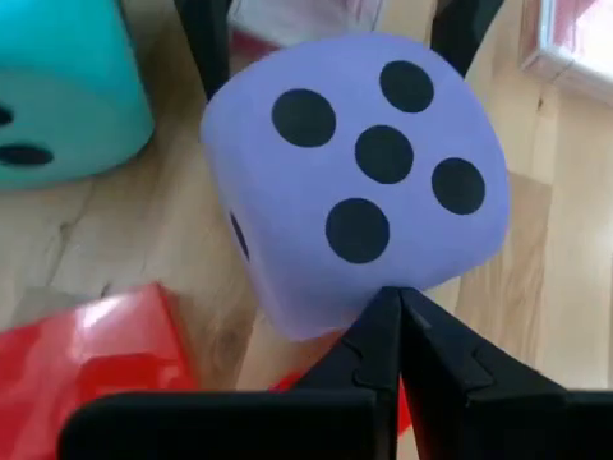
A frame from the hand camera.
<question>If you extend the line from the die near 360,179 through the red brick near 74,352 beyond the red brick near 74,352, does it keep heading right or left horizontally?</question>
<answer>left</answer>
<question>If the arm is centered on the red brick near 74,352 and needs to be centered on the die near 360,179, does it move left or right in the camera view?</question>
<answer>right</answer>
